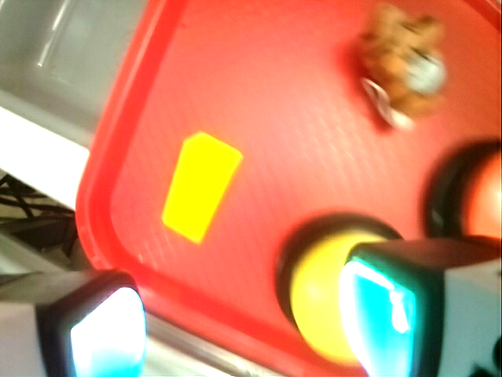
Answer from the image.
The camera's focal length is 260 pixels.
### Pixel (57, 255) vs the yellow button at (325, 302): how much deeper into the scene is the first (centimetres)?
5.1 centimetres.

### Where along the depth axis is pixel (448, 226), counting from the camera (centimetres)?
13.6 centimetres.

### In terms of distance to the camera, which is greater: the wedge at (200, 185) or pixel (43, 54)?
Pixel (43, 54).

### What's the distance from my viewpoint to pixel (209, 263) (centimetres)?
17.0 centimetres.

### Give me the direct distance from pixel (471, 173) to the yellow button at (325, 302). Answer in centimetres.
10.4 centimetres.

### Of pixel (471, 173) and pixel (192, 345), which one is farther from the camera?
Pixel (192, 345).

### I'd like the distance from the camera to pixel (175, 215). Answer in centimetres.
16.5 centimetres.

